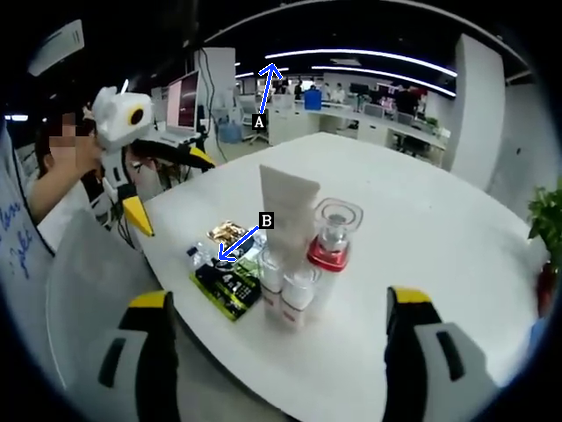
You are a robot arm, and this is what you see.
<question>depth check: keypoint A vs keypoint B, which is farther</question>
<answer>Keypoint A</answer>
